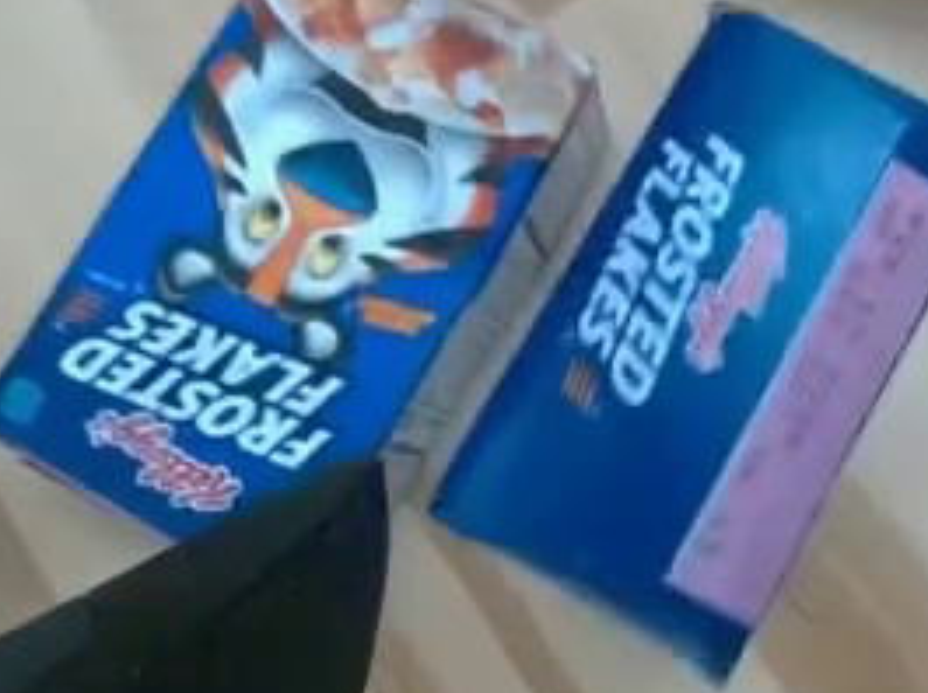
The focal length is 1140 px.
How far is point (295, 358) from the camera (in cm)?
21.6
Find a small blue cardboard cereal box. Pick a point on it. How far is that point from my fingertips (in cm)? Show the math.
Where the fingertips would meet: at (734, 506), depth ≈ 10.9 cm
Small blue cardboard cereal box: at (642, 470), depth ≈ 12.3 cm
Forward = object depth - fingertip depth = 12.3 - 10.9 = 1.4 cm
Right of the fingertips ≈ -0.9 cm
Down from the fingertips ≈ -0.1 cm
Straight-line distance = sqrt(forward^2 + right^2 + down^2) = sqrt(1.4^2 + (-0.9)^2 + (-0.1)^2) = 1.7 cm
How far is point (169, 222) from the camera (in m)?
0.222
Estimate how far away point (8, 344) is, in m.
0.261
